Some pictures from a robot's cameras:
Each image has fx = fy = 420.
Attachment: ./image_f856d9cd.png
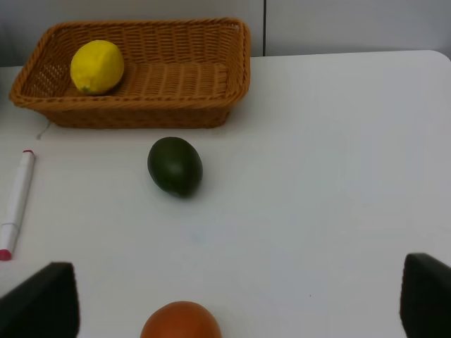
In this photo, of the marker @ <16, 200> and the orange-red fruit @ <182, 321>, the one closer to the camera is the orange-red fruit.
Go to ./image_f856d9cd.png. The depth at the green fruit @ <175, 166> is 45.8 cm.
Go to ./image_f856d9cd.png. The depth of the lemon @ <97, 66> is 59.6 cm.
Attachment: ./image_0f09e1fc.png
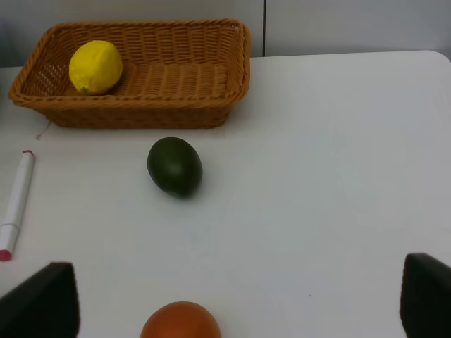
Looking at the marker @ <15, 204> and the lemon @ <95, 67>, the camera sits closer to the marker.
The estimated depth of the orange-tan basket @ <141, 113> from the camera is 54.9 cm.
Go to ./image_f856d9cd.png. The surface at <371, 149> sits 53.7 cm from the camera.
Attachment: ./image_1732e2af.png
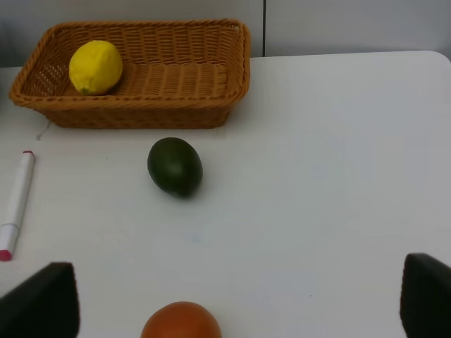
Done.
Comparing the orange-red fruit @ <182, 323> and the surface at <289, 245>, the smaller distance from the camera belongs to the orange-red fruit @ <182, 323>.
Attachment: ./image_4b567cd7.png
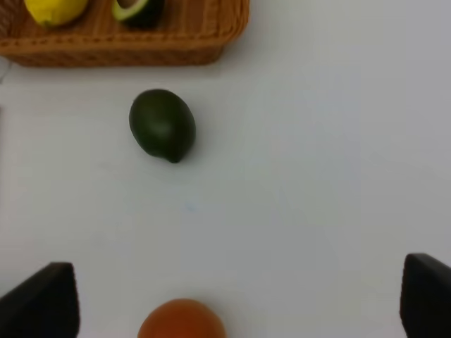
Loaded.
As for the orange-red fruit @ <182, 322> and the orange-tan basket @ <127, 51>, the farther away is the orange-tan basket.
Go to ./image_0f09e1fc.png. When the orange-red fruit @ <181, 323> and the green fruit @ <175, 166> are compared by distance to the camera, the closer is the orange-red fruit.
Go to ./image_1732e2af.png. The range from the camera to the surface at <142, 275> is 43.2 cm.
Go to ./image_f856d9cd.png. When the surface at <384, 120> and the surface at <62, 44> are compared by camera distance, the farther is the surface at <62, 44>.
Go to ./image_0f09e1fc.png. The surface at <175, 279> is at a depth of 42.6 cm.
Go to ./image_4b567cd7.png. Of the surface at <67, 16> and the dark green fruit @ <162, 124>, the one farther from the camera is the surface at <67, 16>.
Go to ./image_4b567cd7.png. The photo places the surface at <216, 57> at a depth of 47.5 cm.
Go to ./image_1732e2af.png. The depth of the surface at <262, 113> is 60.1 cm.
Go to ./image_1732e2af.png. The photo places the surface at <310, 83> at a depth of 64.9 cm.
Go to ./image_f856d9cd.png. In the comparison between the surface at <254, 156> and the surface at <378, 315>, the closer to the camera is the surface at <378, 315>.
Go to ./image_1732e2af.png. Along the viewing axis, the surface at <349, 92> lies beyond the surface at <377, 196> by 14.4 cm.
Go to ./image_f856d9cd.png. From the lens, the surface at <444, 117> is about 57.4 cm away.
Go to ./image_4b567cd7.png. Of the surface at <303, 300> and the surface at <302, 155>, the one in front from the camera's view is the surface at <303, 300>.
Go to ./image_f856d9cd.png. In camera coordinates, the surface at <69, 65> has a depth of 68.9 cm.
